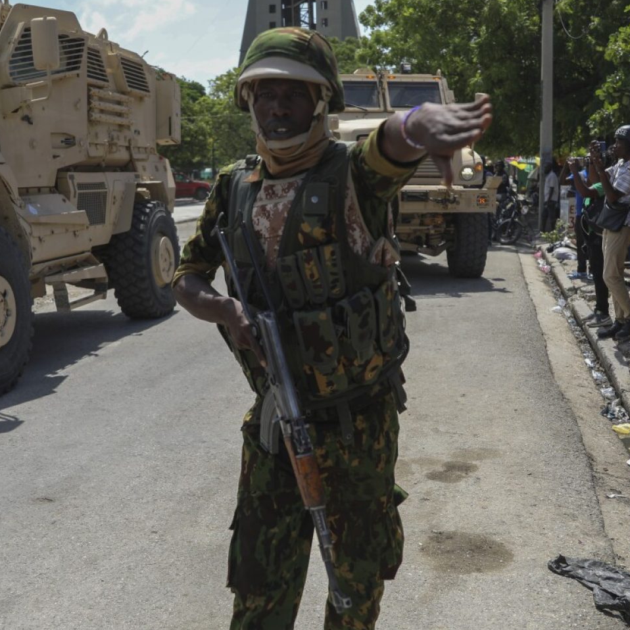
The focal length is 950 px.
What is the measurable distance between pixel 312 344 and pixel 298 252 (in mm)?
218

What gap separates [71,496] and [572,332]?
18.3 feet

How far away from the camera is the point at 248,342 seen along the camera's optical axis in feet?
7.39

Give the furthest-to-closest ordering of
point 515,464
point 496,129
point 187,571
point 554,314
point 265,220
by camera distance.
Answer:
point 496,129, point 554,314, point 515,464, point 187,571, point 265,220

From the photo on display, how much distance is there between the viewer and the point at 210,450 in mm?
5230

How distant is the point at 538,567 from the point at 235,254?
2011mm

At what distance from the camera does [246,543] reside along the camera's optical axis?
234 cm

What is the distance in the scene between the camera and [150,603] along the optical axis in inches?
136

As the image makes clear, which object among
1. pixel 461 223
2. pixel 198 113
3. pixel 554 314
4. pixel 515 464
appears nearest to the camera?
pixel 515 464

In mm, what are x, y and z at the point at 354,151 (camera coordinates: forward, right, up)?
(2229, 91, 382)

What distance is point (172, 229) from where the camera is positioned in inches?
392

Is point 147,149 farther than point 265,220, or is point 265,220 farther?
point 147,149

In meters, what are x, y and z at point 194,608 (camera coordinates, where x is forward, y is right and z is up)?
(3.41, -0.43, -1.05)

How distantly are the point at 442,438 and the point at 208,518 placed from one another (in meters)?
1.64

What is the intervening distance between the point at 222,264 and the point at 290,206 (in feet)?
1.38

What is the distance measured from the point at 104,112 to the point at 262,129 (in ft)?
22.4

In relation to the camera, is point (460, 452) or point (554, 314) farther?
point (554, 314)

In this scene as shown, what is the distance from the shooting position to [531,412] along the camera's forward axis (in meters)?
5.86

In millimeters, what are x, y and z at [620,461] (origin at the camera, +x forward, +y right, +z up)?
(5070, 1625, -779)

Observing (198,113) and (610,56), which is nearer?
(610,56)

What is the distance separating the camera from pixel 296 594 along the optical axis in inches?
93.4

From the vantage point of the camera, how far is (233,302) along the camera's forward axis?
230cm

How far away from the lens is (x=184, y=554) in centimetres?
387
